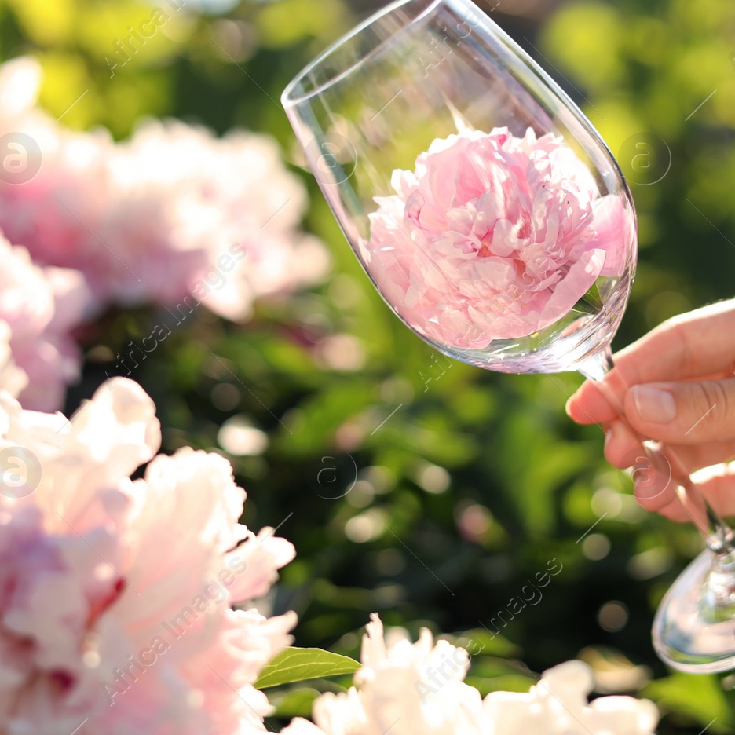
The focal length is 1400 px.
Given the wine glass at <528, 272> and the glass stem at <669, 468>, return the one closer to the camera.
The wine glass, I think.
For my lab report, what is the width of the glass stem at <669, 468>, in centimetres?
It measures about 0.7 cm.
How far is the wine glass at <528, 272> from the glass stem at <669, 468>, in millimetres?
Close to 104 mm.
